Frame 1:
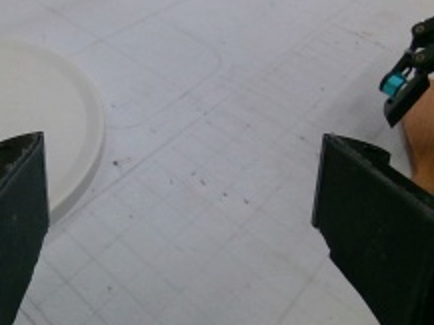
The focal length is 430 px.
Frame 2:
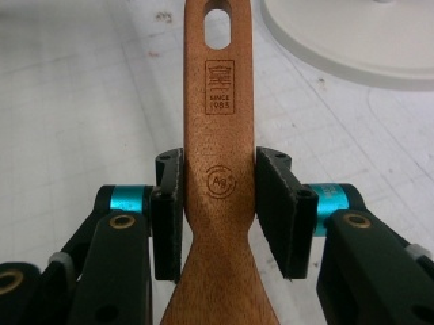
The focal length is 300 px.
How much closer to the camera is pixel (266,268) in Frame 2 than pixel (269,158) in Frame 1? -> 16.0 centimetres
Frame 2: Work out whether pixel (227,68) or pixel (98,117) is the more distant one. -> Pixel (98,117)
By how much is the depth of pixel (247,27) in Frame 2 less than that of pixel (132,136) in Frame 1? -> 20.5 centimetres
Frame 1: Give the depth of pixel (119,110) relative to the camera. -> 31.9 centimetres
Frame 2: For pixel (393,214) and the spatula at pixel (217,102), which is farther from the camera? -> Pixel (393,214)
